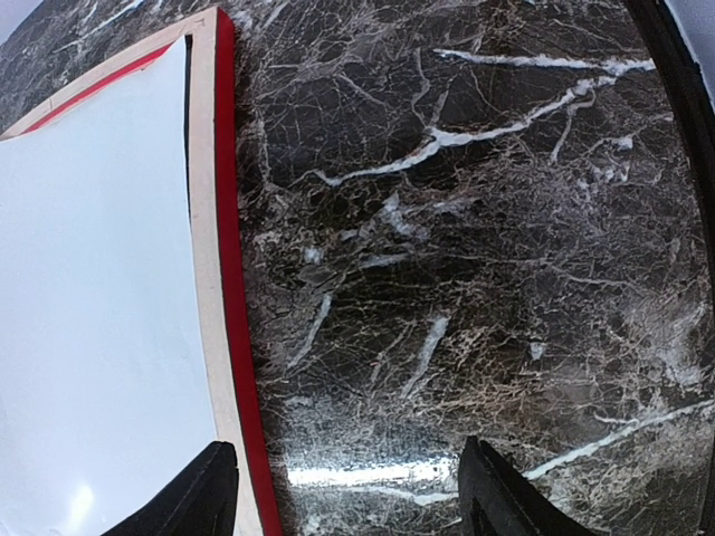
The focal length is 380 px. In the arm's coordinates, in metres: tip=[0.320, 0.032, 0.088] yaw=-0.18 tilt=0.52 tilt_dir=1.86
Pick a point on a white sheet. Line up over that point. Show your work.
White sheet: pixel (105, 402)
Going straight down, the gripper lands at: (391, 384)
Gap right in the image: about -0.192 m
Gap up in the image: about -0.039 m
Image right, in the arm's axes = (cos(yaw), sin(yaw)) = (cos(-0.18), sin(-0.18)) = (0.984, -0.179)
Image up, in the arm's axes = (-sin(yaw), cos(yaw)) = (0.179, 0.984)
Move = gap right * image right + gap up * image up = -0.192 * (0.984, -0.179) + (-0.039) * (0.179, 0.984) = (-0.196, -0.004) m
Goal = tip + move = (0.320, 0.032) + (-0.196, -0.004) = (0.124, 0.028) m
Length of the move = sqrt((-0.196)^2 + (-0.004)^2) = 0.196 m
Lined up before the move (within 0.02 m)? 0.196 >= 0.02, so no
